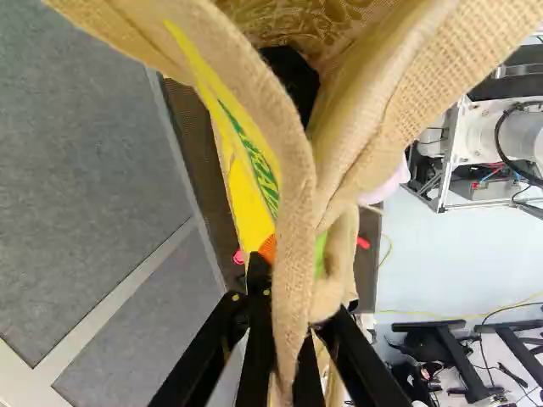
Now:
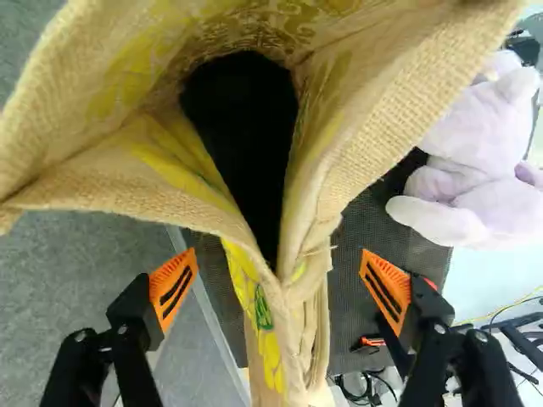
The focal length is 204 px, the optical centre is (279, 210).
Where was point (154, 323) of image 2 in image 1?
on the gripper
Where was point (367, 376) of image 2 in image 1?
hidden
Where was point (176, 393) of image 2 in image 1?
[180, 278]
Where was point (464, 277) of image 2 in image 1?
[454, 272]
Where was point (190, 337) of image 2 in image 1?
[193, 255]
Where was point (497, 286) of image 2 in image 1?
[491, 285]
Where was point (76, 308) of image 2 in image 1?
[136, 204]
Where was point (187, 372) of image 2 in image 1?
[189, 273]
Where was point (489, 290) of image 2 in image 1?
[483, 288]
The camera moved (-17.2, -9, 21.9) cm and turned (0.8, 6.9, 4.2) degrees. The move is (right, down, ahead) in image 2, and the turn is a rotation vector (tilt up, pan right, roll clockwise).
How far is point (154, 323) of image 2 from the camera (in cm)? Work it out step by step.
Match in image 1: it moves with the camera, so can't triangulate
Depth by eye ≈ 11.7 cm
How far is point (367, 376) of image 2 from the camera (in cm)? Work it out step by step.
Match in image 1: hidden, so can't triangulate
Depth by eye ≈ 96.8 cm
